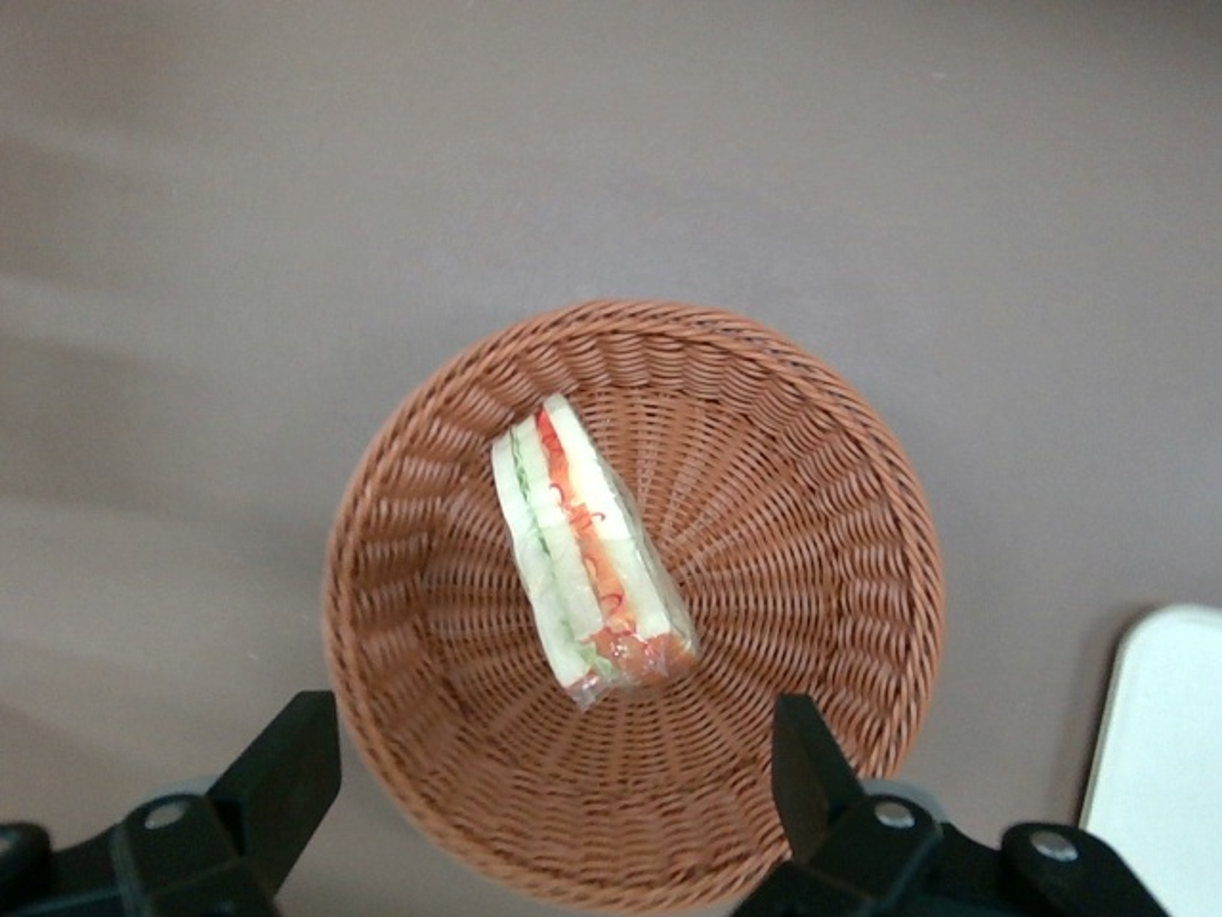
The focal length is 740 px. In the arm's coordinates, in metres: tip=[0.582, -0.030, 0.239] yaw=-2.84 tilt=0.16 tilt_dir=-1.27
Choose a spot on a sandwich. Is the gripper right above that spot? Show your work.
Sandwich: pixel (590, 562)
Where the gripper would land: (583, 604)
Gap right in the picture ≈ 0.003 m
Gap up in the picture ≈ 0.015 m
Picture right, in the arm's axes = (cos(yaw), sin(yaw)) = (cos(-2.84), sin(-2.84)) = (-0.955, -0.297)
Picture up, in the arm's axes = (-sin(yaw), cos(yaw)) = (0.297, -0.955)
Move = gap right × picture right + gap up × picture up = 0.003 × (-0.955, -0.297) + 0.015 × (0.297, -0.955) = (0.002, -0.015) m
Goal = tip + move = (0.582, -0.030) + (0.002, -0.015) = (0.584, -0.045) m
Distance to move = √(0.002² + (-0.015)²) = 0.015 m
Lined up (within 0.02 m)? 0.015 < 0.02, so yes
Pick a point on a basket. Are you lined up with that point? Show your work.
Basket: pixel (841, 575)
Where the gripper would land: (583, 604)
Gap right in the picture ≈ 0.131 m
Gap up in the picture ≈ -0.007 m (measured in the arm's xy plane; from this camera angle, the point appears above the landing spot)
Picture right, in the arm's axes = (cos(yaw), sin(yaw)) = (cos(-2.84), sin(-2.84)) = (-0.955, -0.297)
Picture up, in the arm's axes = (-sin(yaw), cos(yaw)) = (0.297, -0.955)
Move = gap right × picture right + gap up × picture up = 0.131 × (-0.955, -0.297) + (-0.007) × (0.297, -0.955) = (-0.127, -0.032) m
Goal = tip + move = (0.582, -0.030) + (-0.127, -0.032) = (0.455, -0.062) m
Distance to move = √((-0.127)² + (-0.032)²) = 0.131 m
Lined up (within 0.02 m)? 0.131 ≥ 0.02, so no
